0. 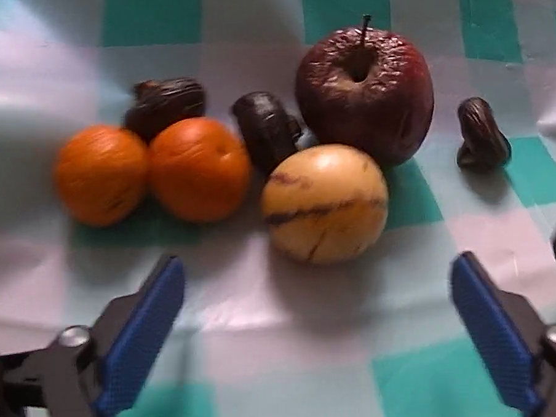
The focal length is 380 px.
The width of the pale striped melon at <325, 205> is 4.6 centimetres.
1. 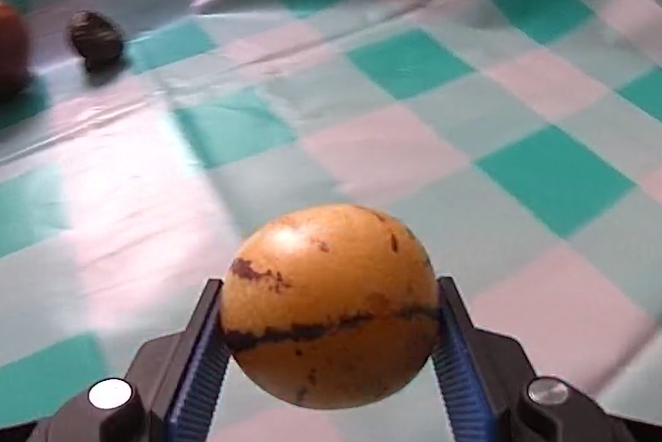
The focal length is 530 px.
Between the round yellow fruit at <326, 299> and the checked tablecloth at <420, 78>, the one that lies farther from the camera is the checked tablecloth.
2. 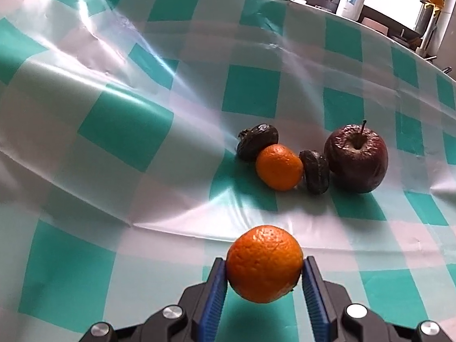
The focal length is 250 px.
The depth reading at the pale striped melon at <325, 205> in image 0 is 12.7 centimetres.
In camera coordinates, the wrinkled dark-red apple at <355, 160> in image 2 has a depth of 21.4 centimetres.
